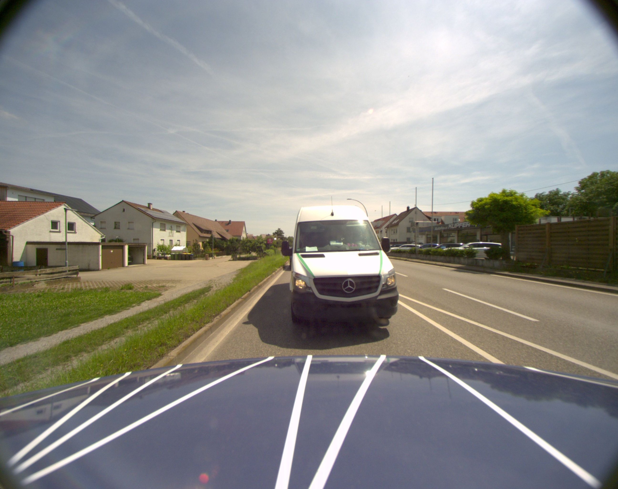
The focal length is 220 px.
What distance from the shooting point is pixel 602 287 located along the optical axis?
6.99 metres

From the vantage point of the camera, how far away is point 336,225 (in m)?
4.92

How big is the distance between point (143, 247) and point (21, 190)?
19.0 meters

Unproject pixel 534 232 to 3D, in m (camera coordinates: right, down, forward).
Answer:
(9.85, -0.64, 9.53)

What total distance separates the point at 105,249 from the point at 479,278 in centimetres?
2855

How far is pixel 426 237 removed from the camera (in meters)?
39.8

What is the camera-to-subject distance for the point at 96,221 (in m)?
34.4

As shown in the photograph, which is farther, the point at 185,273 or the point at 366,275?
the point at 185,273

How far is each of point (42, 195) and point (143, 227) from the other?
39.4ft

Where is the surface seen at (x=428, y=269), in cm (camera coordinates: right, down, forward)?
(734, 139, 1344)

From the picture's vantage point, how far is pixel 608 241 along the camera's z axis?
718 centimetres

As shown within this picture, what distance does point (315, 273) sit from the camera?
3726 millimetres

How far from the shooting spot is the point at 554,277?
8.47 m

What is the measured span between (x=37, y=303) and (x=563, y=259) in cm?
1925

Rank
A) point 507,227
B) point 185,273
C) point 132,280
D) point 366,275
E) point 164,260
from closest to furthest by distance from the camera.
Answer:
point 366,275 → point 507,227 → point 132,280 → point 185,273 → point 164,260

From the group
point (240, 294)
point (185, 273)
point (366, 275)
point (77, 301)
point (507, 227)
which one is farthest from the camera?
point (185, 273)

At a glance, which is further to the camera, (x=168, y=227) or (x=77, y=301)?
(x=168, y=227)

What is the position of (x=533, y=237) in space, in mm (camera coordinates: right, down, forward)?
(9816, -427, 9517)

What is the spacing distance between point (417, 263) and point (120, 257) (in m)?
28.0

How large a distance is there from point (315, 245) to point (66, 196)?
53.5 metres

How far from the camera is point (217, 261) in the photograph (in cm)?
3200

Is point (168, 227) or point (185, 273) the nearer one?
point (185, 273)

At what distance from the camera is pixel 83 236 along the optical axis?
78.1 ft
